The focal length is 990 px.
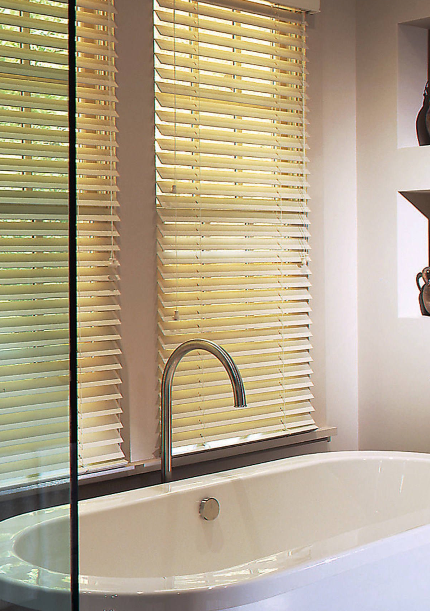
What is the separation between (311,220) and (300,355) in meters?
0.56

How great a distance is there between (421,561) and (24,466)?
5.20 ft

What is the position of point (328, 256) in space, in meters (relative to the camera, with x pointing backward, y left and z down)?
(-4.14, -0.48, -0.20)

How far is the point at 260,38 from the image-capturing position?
12.5ft

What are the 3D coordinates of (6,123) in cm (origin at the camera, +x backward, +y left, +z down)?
(-151, 31, -27)

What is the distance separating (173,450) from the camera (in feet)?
11.5

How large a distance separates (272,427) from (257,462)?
0.52ft

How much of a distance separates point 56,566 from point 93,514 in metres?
1.32

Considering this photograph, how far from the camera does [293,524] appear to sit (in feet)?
11.2

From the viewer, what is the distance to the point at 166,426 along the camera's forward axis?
10.6ft

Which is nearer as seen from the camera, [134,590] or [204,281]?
[134,590]

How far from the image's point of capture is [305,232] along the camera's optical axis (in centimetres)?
402

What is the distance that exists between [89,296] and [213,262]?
55 centimetres

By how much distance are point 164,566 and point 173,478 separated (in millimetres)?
584

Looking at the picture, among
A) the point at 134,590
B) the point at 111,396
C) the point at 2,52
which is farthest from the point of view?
the point at 111,396

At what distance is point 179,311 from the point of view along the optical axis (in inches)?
140

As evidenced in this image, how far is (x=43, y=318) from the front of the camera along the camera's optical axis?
157 centimetres

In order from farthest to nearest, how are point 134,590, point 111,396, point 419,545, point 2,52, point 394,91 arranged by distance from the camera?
point 394,91 > point 111,396 > point 419,545 > point 134,590 > point 2,52

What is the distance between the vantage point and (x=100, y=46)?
3.34 meters

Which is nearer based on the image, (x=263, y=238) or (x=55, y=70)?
(x=55, y=70)

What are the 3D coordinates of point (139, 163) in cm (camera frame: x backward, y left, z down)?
(-347, 26, -49)

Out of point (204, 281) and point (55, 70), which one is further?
point (204, 281)

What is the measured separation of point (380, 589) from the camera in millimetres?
2681
